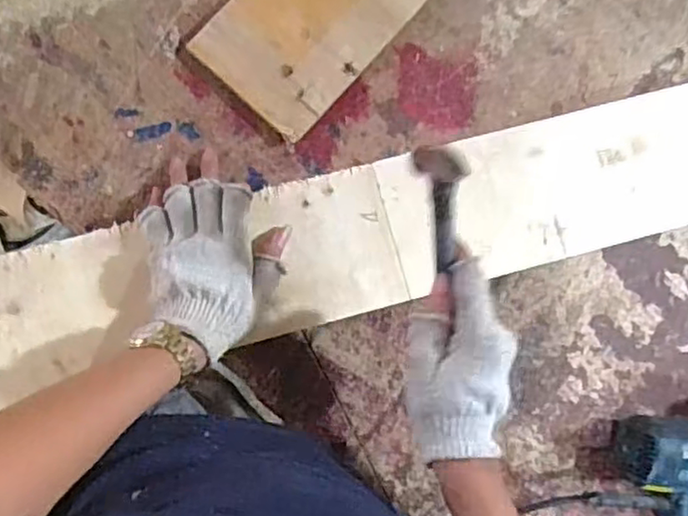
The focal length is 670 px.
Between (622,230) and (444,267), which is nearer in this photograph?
(444,267)

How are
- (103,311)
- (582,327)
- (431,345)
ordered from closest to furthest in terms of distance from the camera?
(431,345), (103,311), (582,327)

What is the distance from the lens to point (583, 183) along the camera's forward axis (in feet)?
2.070

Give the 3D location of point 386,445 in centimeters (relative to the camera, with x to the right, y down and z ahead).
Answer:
(3.7, 17.3, 60.6)

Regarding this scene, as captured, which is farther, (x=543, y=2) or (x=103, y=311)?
(x=543, y=2)

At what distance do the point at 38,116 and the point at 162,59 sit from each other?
0.394 feet

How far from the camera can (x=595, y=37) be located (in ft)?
2.180

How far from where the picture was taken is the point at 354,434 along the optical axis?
0.597 meters

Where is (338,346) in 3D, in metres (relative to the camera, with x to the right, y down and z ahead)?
(-0.007, 0.082, 0.604)

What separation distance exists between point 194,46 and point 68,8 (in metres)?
0.114

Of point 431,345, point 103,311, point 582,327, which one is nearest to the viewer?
point 431,345

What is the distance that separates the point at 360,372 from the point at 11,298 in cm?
31.4

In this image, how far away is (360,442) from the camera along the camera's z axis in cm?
59.6

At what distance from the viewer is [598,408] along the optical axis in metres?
0.634

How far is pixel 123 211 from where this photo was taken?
58.1 centimetres

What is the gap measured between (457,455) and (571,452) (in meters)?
0.215

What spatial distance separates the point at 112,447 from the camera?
431 millimetres

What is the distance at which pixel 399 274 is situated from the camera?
594mm

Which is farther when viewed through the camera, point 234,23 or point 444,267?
point 234,23

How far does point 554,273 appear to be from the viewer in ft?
2.099

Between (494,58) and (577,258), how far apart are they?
7.92 inches

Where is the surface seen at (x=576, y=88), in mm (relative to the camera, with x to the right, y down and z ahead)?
(215, -157, 661)

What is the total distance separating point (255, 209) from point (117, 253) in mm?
126
